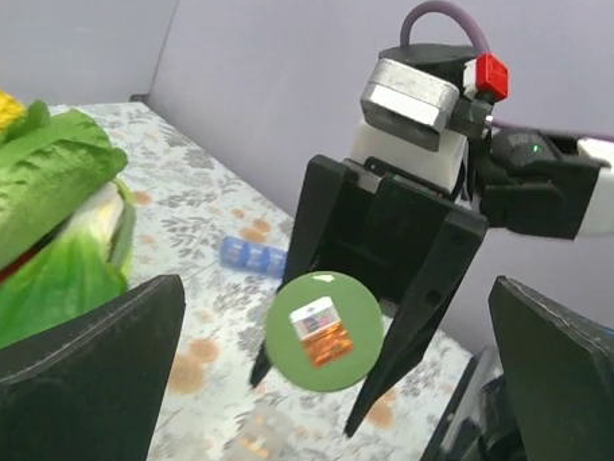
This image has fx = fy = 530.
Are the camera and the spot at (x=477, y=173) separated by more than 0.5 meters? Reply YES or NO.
NO
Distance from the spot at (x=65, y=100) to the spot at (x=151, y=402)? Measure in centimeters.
83.1 centimeters
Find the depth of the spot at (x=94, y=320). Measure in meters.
0.109 meters
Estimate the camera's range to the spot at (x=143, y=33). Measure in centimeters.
88.9 centimeters
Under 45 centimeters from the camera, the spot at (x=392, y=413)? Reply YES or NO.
NO
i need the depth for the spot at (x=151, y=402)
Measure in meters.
0.129 meters
